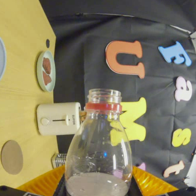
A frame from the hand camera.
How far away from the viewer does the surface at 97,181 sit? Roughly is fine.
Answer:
8 centimetres
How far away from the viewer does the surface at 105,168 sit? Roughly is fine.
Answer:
9 centimetres
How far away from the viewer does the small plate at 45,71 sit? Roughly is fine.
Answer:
58 centimetres
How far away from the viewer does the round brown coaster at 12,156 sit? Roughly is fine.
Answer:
23 centimetres
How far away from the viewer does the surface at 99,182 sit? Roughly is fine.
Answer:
8 centimetres
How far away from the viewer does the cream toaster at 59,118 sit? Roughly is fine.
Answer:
42 centimetres
